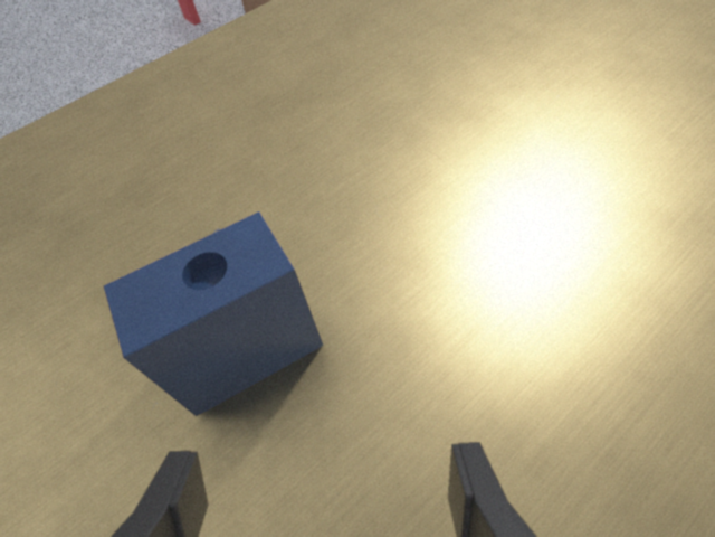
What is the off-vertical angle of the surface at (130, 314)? 90°
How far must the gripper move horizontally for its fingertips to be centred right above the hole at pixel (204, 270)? 0.11 m
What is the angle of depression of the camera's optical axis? 55°
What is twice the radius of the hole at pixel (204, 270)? 0.02 m
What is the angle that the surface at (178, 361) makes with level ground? 90°
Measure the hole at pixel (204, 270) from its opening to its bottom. 0.01 m
